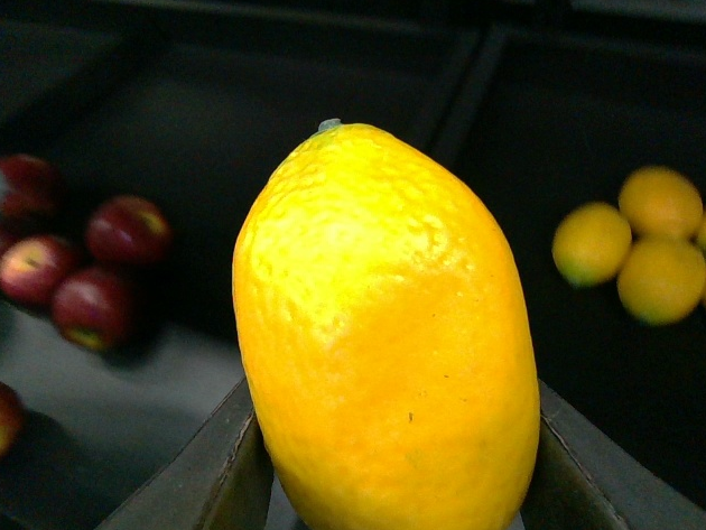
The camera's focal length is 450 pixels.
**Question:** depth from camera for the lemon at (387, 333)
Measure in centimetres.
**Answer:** ~6.4 cm.

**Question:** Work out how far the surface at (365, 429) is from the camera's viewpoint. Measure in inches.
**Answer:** ~2.5 in.

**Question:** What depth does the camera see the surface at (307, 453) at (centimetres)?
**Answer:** ~6.6 cm.

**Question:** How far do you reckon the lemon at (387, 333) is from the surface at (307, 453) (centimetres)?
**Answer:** ~2.2 cm.

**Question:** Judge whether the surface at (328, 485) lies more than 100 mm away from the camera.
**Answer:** No.

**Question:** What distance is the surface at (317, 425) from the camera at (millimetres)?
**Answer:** ~65 mm.

